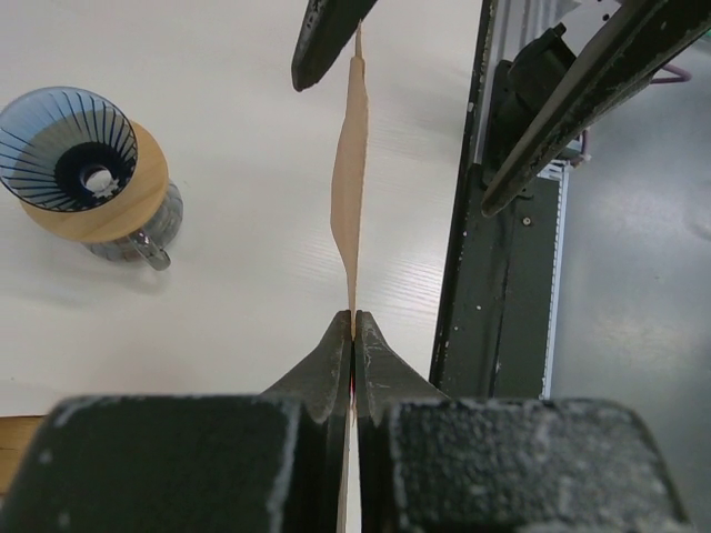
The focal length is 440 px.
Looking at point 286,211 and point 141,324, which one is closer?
point 141,324

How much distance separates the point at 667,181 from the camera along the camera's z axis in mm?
590

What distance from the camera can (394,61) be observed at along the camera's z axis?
578mm

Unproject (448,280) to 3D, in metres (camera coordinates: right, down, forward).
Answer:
(0.105, 0.012, 0.515)

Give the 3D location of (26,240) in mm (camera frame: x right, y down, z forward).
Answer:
(-351, -31, 452)

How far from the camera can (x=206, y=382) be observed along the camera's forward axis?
1.452ft

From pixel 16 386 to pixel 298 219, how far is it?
32.5 centimetres

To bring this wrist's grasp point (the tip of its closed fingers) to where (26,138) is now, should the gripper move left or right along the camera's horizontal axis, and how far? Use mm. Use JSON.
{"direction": "left", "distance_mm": 251}

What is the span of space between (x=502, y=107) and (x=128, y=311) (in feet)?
1.64

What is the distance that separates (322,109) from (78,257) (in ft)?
1.07

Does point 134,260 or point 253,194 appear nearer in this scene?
point 134,260

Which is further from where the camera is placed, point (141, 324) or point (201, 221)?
point (201, 221)

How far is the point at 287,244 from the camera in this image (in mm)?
491

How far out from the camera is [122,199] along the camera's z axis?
0.36 metres

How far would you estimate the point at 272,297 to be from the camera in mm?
474

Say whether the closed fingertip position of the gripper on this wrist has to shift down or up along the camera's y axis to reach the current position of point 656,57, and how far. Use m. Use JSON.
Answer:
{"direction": "up", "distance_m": 0.067}

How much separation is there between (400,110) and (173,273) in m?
0.34

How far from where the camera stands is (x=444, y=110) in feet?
1.87

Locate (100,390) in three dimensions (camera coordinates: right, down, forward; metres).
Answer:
(-0.257, 0.120, 0.427)

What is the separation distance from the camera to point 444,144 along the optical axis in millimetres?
557

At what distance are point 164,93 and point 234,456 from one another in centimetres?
58.0

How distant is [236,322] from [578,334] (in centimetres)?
39.6

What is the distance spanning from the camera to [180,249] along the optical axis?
47.2cm

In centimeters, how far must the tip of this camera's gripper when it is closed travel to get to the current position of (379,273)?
35.1

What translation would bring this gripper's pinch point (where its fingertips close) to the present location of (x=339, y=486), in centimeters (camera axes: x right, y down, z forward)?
(-0.1, 1.3, -8.9)
